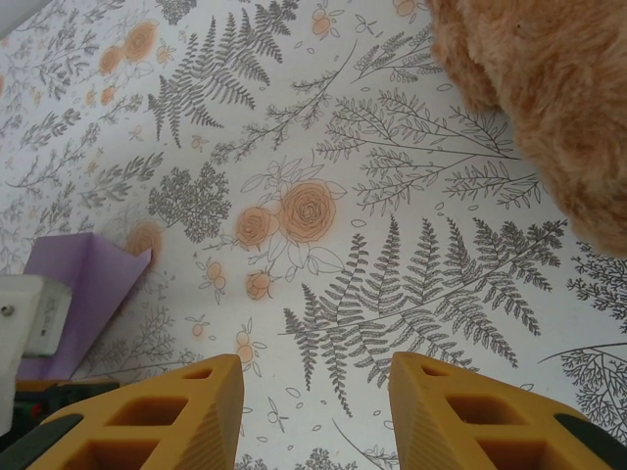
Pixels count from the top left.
Input: The spot at (280, 104) or the spot at (592, 320): which one is farther away from the camera?
Output: the spot at (280, 104)
Input: Estimate the camera's range to the spot at (354, 439). (Unit: inches)
Output: 8.1in
Input: Say the depth of the spot at (476, 378). (Unit: inches)
Output: 3.0in
Input: the depth at the spot at (78, 27)? (Unit: inches)
Output: 16.0in
Input: Depth reading at the spot at (212, 424)? (Unit: inches)
Output: 2.7in
